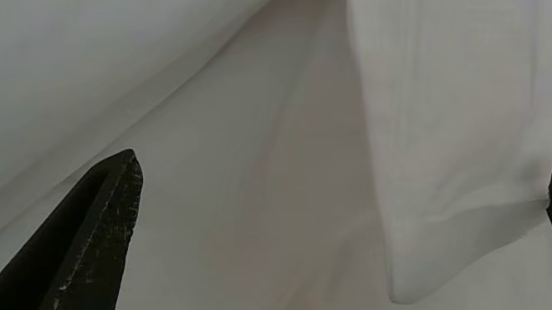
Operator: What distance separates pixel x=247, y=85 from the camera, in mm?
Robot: ~229 millimeters
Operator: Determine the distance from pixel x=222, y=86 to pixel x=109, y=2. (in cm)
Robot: ~7.9 centimeters
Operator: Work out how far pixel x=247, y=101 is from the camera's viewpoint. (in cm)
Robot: ~22.5 centimeters
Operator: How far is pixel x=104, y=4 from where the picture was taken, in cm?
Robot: ~15.4 centimeters
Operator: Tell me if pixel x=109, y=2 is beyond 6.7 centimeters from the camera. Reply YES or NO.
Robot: YES
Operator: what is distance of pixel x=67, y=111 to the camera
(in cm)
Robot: ~16.2 centimeters
